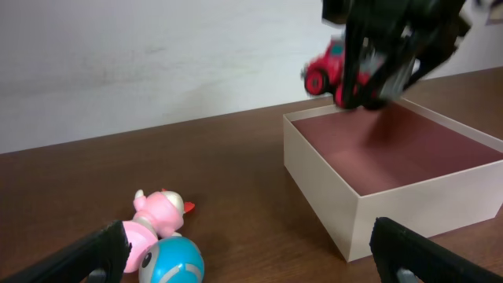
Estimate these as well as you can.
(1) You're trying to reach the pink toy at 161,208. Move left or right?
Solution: left
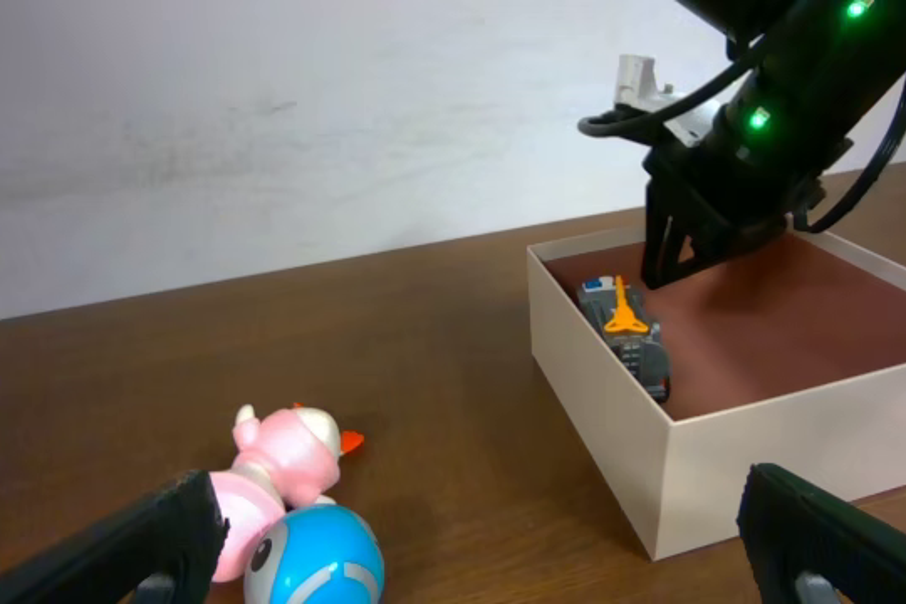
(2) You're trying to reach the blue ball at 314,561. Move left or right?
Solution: left
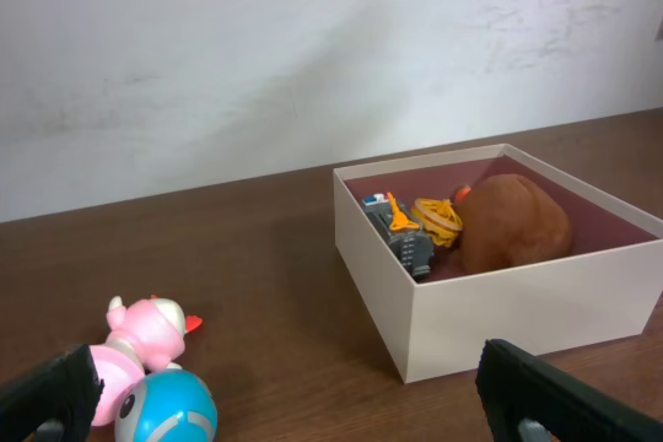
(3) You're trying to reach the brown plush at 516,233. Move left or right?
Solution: right
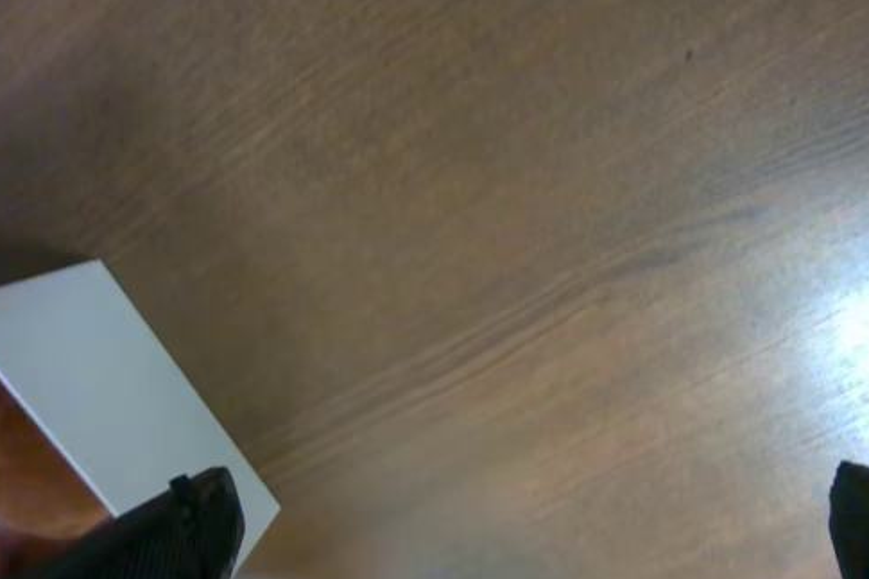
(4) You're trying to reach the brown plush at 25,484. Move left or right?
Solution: left
